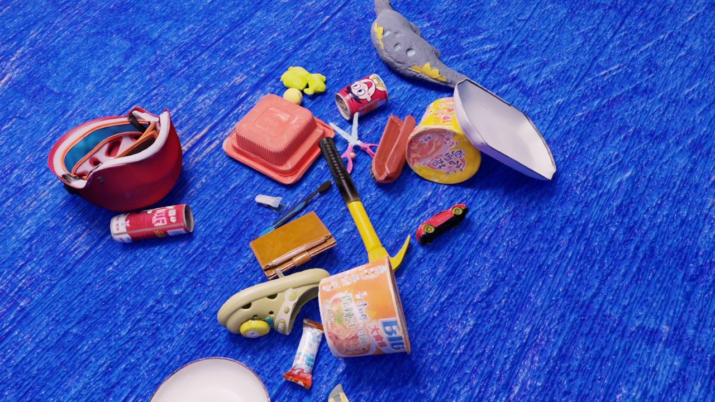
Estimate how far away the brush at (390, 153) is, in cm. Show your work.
Edge pixels: (407, 115), (383, 183)
Real size across the line of sight ≈ 13.6 cm
Size in the image = sqrt((407 - 383)^2 + (183 - 115)^2) = 72 px
Focal length ≈ 510 px
Depth = focal length * real size / size in the image = 510 * 13.6 / 72 = 96.3 cm
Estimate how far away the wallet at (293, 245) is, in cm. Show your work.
Edge pixels: (258, 262), (326, 228)
Real size across the line of sight ≈ 13.2 cm
Size in the image = sqrt((326 - 258)^2 + (262 - 228)^2) = 76 px
Depth = focal length * real size / size in the image = 510 * 13.2 / 76 = 88.6 cm
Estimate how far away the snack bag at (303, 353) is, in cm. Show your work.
Edge pixels: (317, 322), (295, 383)
Real size across the line of sight ≈ 10.1 cm
Size in the image = sqrt((317 - 295)^2 + (383 - 322)^2) = 65 px
Depth = focal length * real size / size in the image = 510 * 10.1 / 65 = 79.2 cm
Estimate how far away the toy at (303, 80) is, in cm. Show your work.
Edge pixels: (283, 73), (325, 87)
Real size across the line of sight ≈ 9.7 cm
Size in the image = sqrt((325 - 283)^2 + (87 - 73)^2) = 44 px
Depth = focal length * real size / size in the image = 510 * 9.7 / 44 = 112.4 cm
